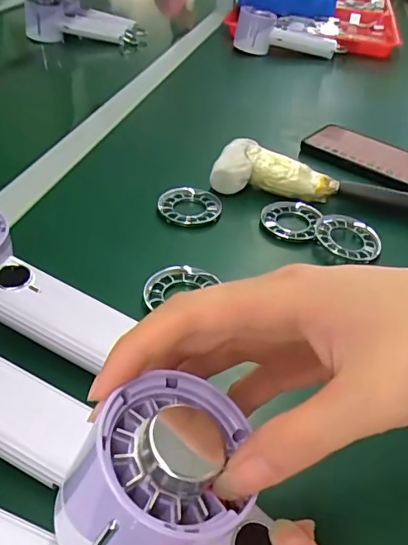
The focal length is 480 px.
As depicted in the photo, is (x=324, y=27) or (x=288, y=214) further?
(x=324, y=27)

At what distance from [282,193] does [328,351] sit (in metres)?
0.308

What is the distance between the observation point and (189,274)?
370mm

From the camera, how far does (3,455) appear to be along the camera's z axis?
238 millimetres

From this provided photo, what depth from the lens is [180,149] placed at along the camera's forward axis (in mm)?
528

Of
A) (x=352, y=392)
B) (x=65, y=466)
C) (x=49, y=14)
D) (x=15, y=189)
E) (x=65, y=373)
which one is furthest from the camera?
(x=49, y=14)

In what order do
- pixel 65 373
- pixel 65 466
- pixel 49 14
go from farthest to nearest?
pixel 49 14 > pixel 65 373 > pixel 65 466

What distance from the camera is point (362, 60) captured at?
0.861 m

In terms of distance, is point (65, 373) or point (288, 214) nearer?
point (65, 373)

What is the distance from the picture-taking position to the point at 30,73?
2.879ft

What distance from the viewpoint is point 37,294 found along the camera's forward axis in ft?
0.971

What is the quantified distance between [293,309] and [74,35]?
32.25 inches

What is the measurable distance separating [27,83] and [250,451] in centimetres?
89.7

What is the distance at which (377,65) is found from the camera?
2.816 feet

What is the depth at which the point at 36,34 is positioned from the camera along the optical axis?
2.706 ft

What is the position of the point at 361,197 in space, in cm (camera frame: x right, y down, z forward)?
(15.0, -7.2, 45.5)

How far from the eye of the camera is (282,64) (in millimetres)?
805

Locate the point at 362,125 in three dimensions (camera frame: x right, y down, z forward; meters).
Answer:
(0.228, -0.211, 0.682)

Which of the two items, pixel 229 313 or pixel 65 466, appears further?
pixel 65 466

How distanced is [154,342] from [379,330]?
80 mm

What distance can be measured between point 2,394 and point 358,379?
0.178m

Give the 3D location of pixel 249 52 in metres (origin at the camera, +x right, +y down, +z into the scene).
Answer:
(0.077, -0.377, 0.817)
